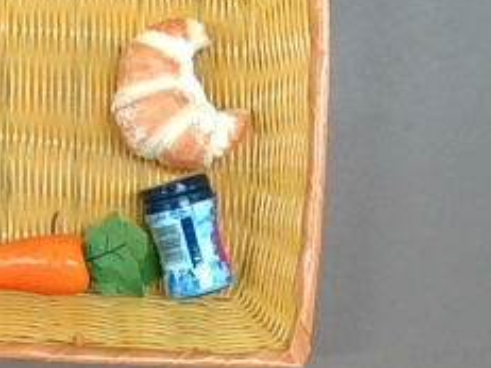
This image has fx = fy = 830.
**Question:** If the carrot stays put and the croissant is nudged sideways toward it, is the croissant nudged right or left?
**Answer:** left

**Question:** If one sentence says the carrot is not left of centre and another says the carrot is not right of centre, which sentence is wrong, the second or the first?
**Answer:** the first

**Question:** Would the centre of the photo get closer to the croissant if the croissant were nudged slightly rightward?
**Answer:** yes

